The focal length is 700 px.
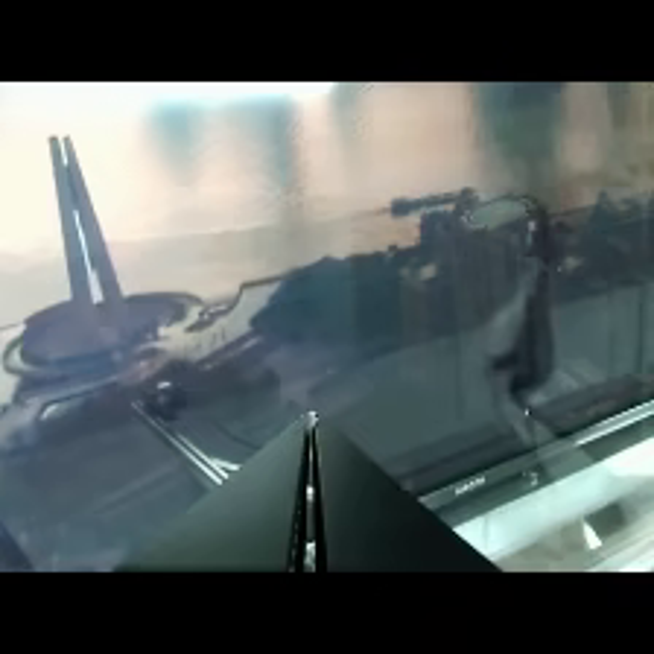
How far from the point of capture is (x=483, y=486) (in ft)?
1.73

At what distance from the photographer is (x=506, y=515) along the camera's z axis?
539 millimetres

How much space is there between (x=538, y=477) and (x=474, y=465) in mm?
68

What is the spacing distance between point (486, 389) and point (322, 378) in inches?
5.46

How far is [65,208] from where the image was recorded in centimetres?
35.3

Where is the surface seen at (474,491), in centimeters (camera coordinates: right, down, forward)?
(12.7, 11.5, 52.6)

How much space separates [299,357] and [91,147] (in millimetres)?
170

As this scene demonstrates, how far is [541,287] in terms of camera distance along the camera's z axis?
518 mm

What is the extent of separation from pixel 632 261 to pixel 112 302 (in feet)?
1.34

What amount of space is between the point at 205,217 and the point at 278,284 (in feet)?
0.20

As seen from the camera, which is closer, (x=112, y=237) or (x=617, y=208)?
(x=112, y=237)

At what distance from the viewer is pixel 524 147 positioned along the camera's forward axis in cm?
48.5

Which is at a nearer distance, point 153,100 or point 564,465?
point 153,100

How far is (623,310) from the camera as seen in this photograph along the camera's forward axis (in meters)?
0.56

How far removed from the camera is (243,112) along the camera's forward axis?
387 millimetres

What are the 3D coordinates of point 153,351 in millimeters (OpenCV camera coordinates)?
(-84, 7, 390)

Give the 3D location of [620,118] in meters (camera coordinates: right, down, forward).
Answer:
(0.236, -0.165, 0.525)

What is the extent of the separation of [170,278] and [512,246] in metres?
0.25

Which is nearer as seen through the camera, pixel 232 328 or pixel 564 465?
pixel 232 328

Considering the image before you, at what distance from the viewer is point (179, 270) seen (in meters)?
0.39

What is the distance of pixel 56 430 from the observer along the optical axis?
1.225ft
